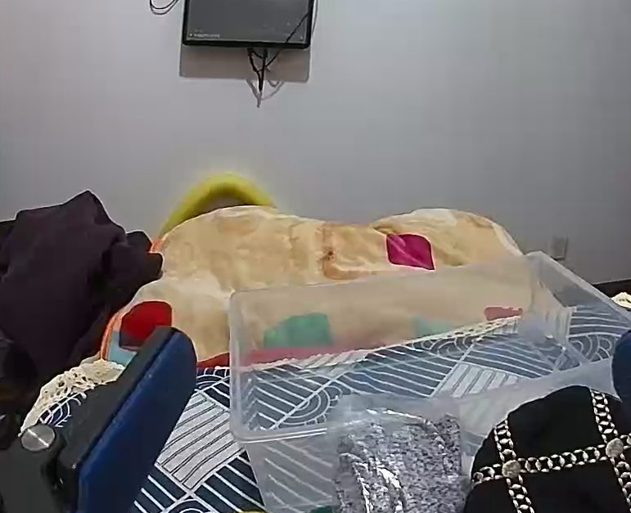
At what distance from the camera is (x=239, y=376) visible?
0.918 ft

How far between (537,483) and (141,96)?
5.163 feet

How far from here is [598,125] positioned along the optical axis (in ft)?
5.626

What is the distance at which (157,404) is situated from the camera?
0.333 ft

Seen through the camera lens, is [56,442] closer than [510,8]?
Yes

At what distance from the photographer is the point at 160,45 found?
1439 mm

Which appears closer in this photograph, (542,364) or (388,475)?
(388,475)

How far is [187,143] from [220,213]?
71.6 centimetres

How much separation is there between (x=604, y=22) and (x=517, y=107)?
541 millimetres

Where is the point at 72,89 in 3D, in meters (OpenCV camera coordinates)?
(-0.816, -0.505, 1.446)

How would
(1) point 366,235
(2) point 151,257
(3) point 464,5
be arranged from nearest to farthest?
(2) point 151,257, (1) point 366,235, (3) point 464,5

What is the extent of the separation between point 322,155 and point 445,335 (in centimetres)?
128.0

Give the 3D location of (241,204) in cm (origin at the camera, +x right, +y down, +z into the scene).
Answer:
(-24.5, -16.6, 162.8)

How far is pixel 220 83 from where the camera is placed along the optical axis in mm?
1507

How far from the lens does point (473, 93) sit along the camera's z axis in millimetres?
1615

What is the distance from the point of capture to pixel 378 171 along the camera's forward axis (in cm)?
167.4

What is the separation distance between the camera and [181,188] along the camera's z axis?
1.609 metres

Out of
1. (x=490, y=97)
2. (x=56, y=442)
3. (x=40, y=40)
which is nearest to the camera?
(x=56, y=442)

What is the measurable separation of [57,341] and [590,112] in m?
1.903

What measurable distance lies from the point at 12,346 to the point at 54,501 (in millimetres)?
760

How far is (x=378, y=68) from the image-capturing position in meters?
1.550

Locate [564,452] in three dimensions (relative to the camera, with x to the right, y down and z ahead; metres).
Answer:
(0.104, 0.090, 0.189)

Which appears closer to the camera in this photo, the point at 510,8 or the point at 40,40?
the point at 40,40
